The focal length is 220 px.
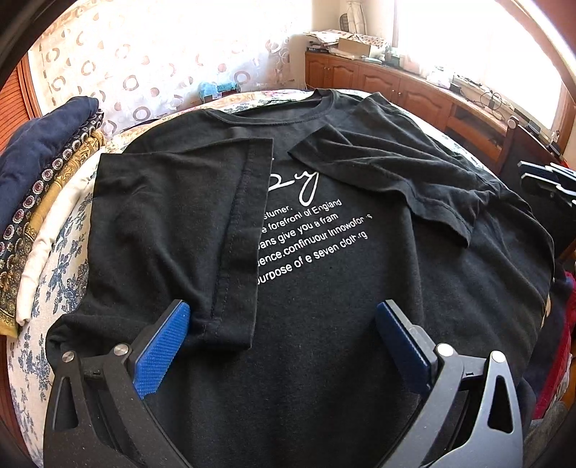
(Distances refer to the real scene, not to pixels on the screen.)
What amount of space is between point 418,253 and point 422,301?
0.104ft

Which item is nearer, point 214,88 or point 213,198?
point 213,198

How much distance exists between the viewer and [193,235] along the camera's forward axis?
4.79 inches

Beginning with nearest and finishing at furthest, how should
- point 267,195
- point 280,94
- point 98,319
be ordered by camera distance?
point 98,319 → point 267,195 → point 280,94

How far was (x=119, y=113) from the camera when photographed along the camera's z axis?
1112 mm

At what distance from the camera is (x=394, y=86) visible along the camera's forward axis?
92.4 centimetres

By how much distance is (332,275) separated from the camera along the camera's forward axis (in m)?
0.113

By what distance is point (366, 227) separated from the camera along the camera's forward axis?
0.431 ft

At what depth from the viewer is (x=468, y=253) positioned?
115mm

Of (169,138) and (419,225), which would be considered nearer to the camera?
(419,225)

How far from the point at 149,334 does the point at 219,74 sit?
183.2 cm

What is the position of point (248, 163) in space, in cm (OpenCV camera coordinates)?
(-2.6, -6.1, 16.3)

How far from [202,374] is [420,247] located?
139 mm

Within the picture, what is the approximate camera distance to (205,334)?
0.295 ft

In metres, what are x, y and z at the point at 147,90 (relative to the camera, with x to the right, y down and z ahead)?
(-0.982, -1.109, 1.110)

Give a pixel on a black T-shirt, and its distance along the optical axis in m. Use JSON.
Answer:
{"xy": [323, 287], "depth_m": 0.109}

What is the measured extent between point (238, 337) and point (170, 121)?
241mm

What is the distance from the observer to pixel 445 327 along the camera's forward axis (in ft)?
0.293
